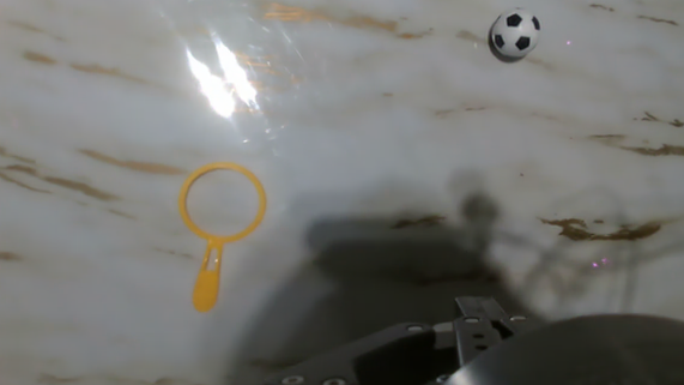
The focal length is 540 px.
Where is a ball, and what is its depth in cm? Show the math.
Pixel: (514, 34)
Edge pixels: (498, 17), (531, 51)
Span in pixels = √((531 - 498)² + (51 - 17)²) = 47 px
Real span ≈ 3.5 cm
Depth = focal length × real span / span in pixels = 540 × 3.5 / 47 = 40.2 cm
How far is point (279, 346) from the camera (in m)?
0.414
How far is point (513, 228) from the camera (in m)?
0.443
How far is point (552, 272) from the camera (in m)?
0.453
